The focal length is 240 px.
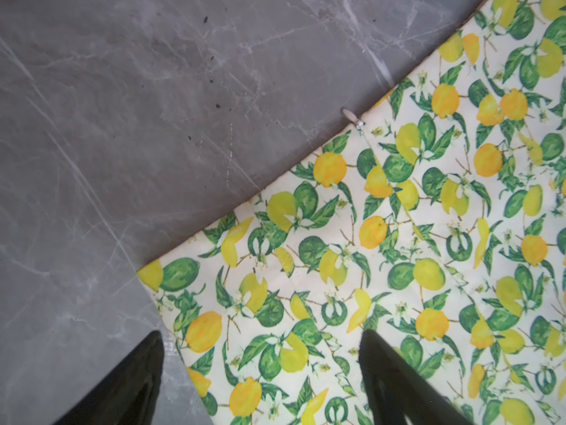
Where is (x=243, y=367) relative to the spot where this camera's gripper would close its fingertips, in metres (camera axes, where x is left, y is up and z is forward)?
(0.021, -0.053, 0.071)

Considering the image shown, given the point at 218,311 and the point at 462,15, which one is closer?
the point at 218,311

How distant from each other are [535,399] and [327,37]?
0.31 meters

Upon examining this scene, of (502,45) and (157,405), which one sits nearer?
(157,405)

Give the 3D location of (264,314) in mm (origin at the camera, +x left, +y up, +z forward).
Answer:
(14, -67, 168)

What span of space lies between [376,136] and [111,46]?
0.604 feet

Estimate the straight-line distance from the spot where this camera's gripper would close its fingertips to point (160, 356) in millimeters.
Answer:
40

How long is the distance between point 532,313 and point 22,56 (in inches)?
15.81

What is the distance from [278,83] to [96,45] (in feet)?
0.39

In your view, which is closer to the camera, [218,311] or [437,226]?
[218,311]

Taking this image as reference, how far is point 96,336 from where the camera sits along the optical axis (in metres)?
0.15

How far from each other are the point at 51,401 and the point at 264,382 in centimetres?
14.0

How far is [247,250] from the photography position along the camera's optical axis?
0.535ft

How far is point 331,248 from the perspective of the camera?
0.17 metres

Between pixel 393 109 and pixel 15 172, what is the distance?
0.824 feet

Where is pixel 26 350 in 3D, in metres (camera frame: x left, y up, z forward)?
(0.166, -0.084, 0.142)

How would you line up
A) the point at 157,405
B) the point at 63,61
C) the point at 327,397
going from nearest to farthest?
the point at 63,61 < the point at 157,405 < the point at 327,397

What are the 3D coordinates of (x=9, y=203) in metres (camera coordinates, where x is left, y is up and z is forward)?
(0.171, 0.005, 0.135)

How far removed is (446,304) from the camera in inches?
7.58

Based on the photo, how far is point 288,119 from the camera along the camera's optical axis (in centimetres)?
16.4

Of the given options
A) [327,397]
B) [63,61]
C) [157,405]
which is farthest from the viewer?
[327,397]

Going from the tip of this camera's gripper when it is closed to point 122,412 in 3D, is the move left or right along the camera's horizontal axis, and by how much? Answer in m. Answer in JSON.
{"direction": "left", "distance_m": 0.036}

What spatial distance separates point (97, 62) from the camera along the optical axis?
140 millimetres

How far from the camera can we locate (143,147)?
148mm

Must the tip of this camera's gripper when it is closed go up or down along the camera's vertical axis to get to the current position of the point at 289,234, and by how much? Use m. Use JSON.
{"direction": "up", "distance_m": 0.035}

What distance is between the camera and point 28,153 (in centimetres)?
13.6

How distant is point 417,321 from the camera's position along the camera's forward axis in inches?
7.44
